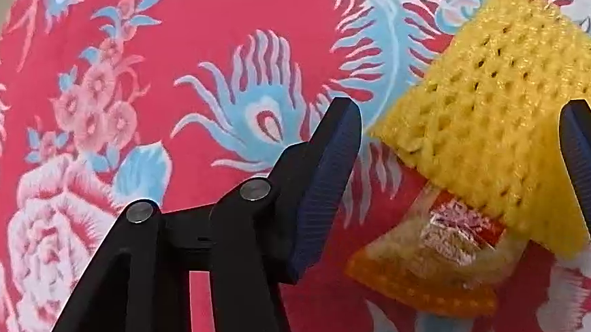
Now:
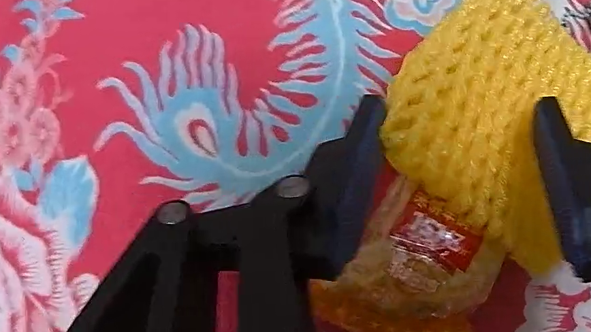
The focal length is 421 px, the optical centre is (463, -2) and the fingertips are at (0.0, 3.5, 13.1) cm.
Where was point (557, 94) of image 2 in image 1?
[582, 93]
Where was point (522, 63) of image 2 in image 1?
[540, 66]
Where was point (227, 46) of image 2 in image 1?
[293, 49]
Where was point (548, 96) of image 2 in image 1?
[576, 99]
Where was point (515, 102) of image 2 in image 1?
[537, 105]
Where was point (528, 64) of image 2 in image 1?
[545, 66]
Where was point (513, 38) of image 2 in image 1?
[529, 43]
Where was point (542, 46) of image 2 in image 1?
[558, 47]
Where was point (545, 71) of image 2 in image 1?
[564, 70]
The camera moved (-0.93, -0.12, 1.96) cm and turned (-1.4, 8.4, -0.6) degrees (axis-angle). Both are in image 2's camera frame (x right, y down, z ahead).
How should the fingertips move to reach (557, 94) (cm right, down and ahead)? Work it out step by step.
In image 1: (582, 93)
Lens distortion: too large to triangulate
Estimated depth: about 12.5 cm
Right of the camera: about 2.9 cm
Down from the camera: about 3.0 cm
Offset = (right, down, depth) - fingertips = (2.9, 3.0, 12.5) - (0.0, 3.5, 13.1) = (2.9, -0.5, -0.6) cm
Between the fingers? maybe
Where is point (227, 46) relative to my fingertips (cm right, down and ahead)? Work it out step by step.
In image 1: (293, 49)
Lens distortion: too large to triangulate
Estimated depth: about 14.5 cm
Right of the camera: about -9.2 cm
Down from the camera: about 1.9 cm
Offset = (right, down, depth) - fingertips = (-9.2, 1.9, 14.5) - (0.0, 3.5, 13.1) = (-9.2, -1.6, 1.4) cm
Between the fingers? no
